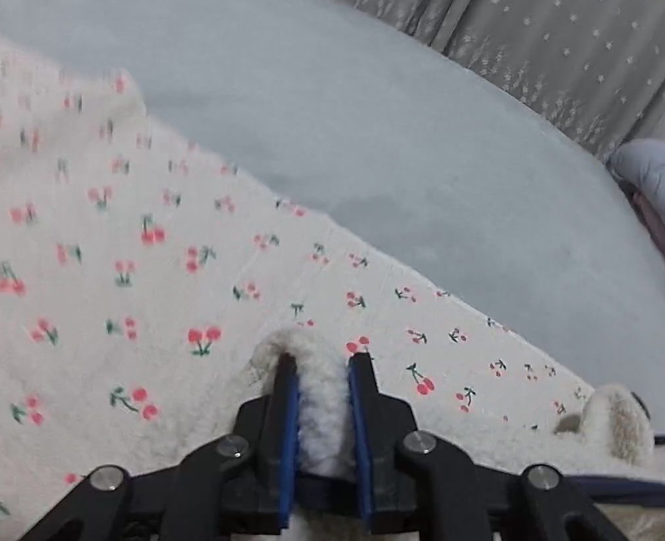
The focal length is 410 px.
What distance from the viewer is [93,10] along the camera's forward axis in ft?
1.168

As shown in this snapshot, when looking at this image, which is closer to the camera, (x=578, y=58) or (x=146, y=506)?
(x=146, y=506)

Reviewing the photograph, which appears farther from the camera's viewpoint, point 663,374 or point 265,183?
point 663,374

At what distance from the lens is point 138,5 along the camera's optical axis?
40.5 cm

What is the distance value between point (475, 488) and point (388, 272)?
0.557 ft

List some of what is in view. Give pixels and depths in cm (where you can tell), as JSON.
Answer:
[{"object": "bed", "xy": [337, 110], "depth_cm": 37.3}, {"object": "cherry-print blanket", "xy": [39, 242]}]

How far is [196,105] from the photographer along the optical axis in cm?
28.4

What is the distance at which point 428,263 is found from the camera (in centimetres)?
26.8

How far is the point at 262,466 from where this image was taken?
7.4cm

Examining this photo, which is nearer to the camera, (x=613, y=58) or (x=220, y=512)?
(x=220, y=512)

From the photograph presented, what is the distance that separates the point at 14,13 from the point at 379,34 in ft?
2.208

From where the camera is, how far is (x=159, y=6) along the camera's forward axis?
16.51 inches

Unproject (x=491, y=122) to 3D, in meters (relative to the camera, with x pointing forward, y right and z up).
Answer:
(0.608, 0.264, 0.244)

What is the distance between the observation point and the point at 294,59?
0.431m

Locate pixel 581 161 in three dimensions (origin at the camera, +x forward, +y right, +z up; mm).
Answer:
(795, 576, 251)

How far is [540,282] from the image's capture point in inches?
12.68

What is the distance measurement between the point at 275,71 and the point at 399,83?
22.2 cm

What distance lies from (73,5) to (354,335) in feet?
1.688
